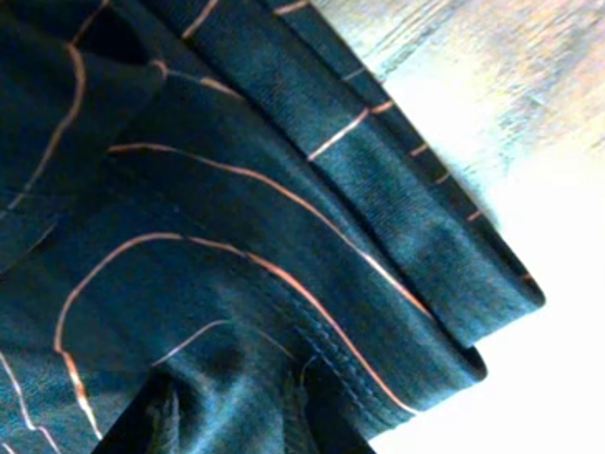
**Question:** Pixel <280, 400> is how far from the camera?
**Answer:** Pixel <280, 400> is at a depth of 0.096 metres.

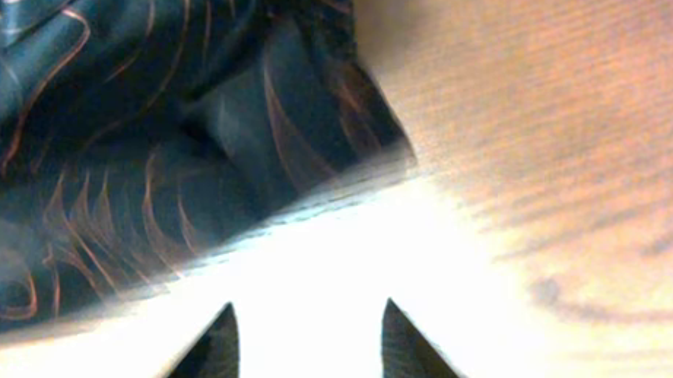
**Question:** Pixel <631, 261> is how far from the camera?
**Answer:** Pixel <631, 261> is at a depth of 0.237 metres.

